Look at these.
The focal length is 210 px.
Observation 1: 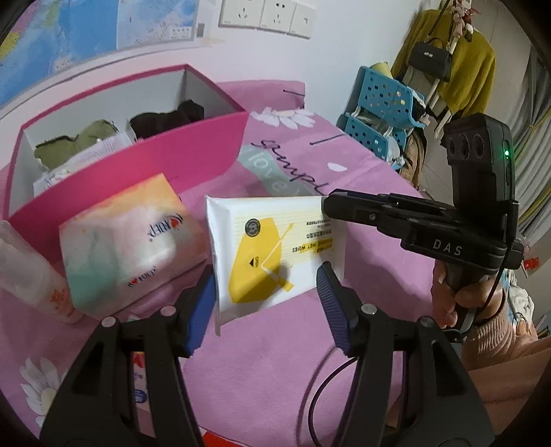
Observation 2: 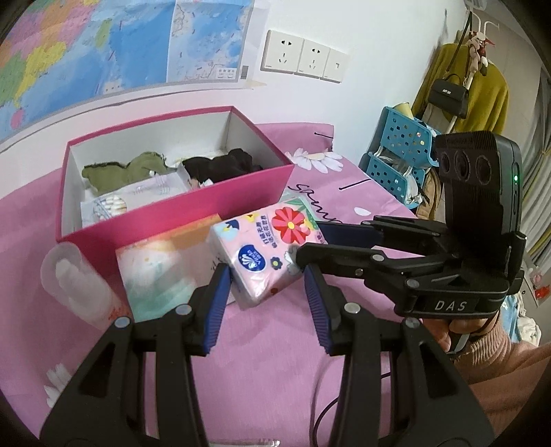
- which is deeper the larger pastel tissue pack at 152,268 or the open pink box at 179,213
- the open pink box
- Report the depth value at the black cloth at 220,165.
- 258 millimeters
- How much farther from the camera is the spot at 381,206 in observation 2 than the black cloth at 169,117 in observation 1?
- 193 millimeters
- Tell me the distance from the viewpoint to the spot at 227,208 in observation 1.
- 109 millimeters
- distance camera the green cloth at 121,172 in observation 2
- 228 millimeters
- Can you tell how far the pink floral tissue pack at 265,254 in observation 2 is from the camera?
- 122 millimeters
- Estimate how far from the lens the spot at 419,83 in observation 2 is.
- 673 millimeters
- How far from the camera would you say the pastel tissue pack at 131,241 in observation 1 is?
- 135 millimeters
